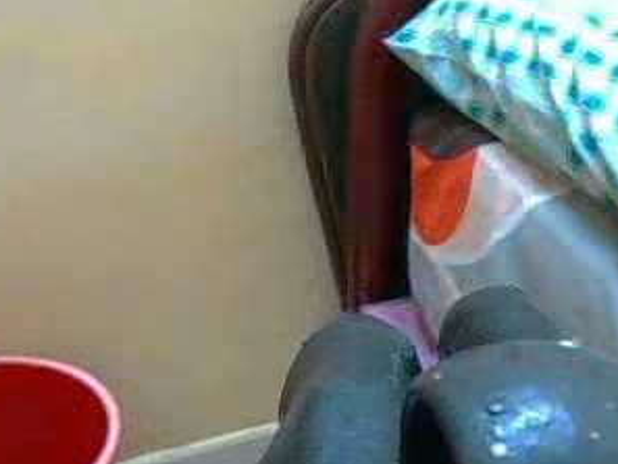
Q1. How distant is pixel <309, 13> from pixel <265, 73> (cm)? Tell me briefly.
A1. Roughly 8.1 cm.

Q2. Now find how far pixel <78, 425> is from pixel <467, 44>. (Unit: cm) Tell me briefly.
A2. Close to 54.5 cm.

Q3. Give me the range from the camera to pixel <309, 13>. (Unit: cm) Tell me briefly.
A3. Maybe 80.3 cm.

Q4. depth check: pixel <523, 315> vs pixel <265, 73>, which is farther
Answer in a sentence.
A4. The farther one is pixel <265, 73>.

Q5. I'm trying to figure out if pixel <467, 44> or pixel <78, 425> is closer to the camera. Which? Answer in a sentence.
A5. The nearer one is pixel <467, 44>.

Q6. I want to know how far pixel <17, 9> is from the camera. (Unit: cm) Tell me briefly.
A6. Close to 76.7 cm.

